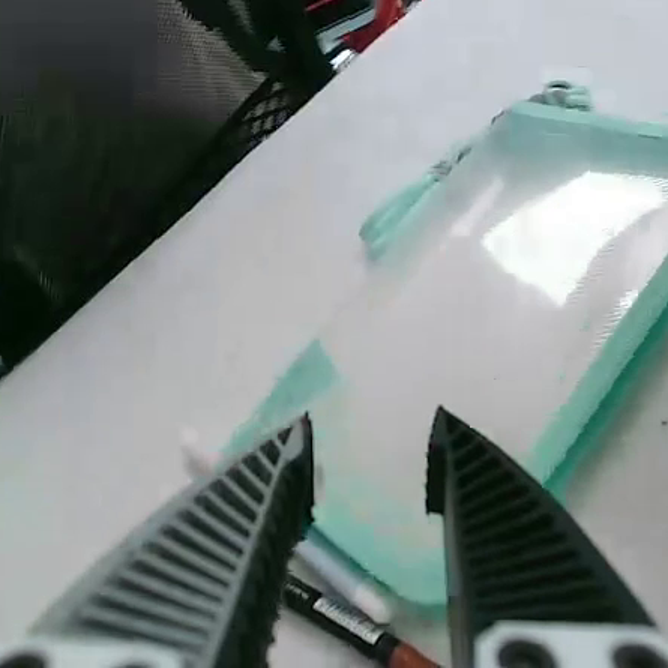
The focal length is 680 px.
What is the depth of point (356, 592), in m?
0.236
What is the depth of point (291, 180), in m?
0.443
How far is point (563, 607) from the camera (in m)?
0.083
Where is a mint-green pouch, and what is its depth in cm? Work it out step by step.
Position in the image: (532, 258)
Edges: (330, 539), (615, 119)
Size in pixels = √((615 - 330)² + (539 - 119)²) = 508 px
True size ≈ 21.8 cm
Depth = focal length × true size / size in pixels = 680 × 21.8 / 508 = 29.2 cm
